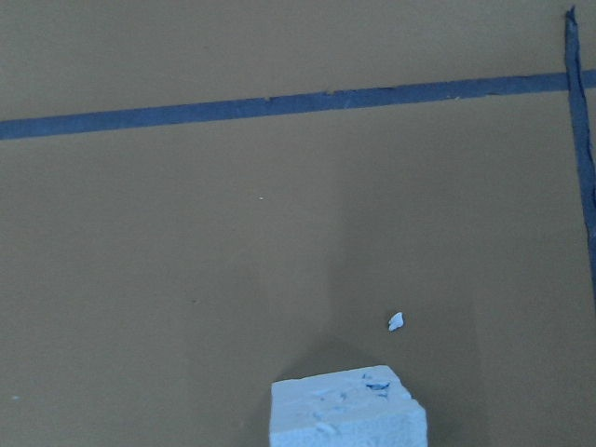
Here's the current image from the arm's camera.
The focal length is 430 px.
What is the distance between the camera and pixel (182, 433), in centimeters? Looks like 22.1 centimeters.
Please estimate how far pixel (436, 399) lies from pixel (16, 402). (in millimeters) 216 millimeters or so.
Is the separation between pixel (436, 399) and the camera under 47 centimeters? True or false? true
